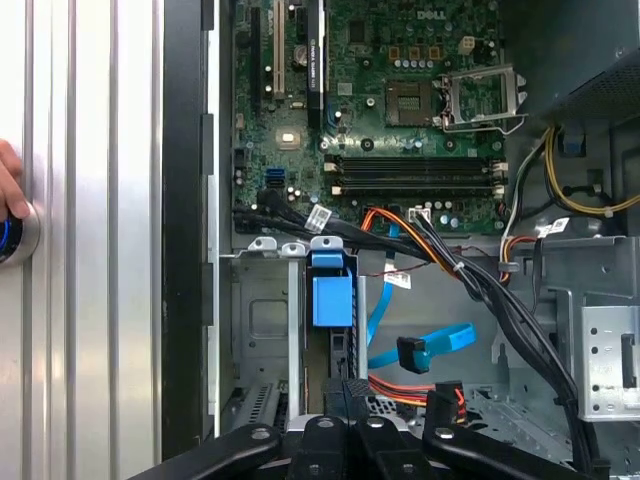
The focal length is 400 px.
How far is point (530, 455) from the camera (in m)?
0.100
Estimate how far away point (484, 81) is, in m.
0.360
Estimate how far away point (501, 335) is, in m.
0.309
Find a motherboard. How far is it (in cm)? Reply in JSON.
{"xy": [343, 97], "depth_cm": 35.9}
